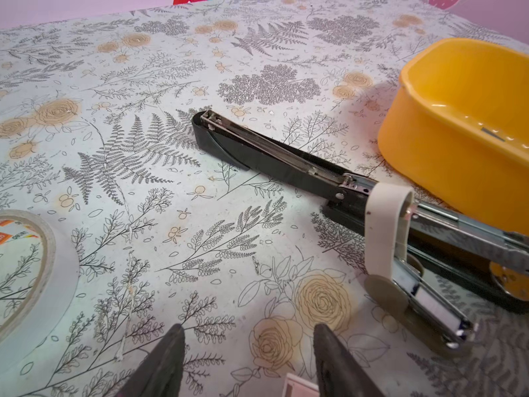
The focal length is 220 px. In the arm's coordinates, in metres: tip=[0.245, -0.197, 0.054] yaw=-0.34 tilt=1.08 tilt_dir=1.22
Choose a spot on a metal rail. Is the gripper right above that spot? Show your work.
Metal rail: pixel (272, 148)
Spot straight below the gripper: (247, 348)
Error right in the picture ≈ 0.021 m
Error up in the picture ≈ 0.133 m
Picture right, in the arm's axes = (cos(yaw), sin(yaw)) = (cos(-0.34), sin(-0.34)) = (0.943, -0.333)
Picture up, in the arm's axes = (-sin(yaw), cos(yaw)) = (0.333, 0.943)
Move = error right * picture right + error up * picture up = 0.021 * (0.943, -0.333) + 0.133 * (0.333, 0.943) = (0.064, 0.118) m
New position = tip + move = (0.245, -0.197) + (0.064, 0.118) = (0.309, -0.079) m
Length of the move = sqrt(0.064^2 + 0.118^2) = 0.134 m
Lined up (within 0.02 m)? 0.134 >= 0.02, so no
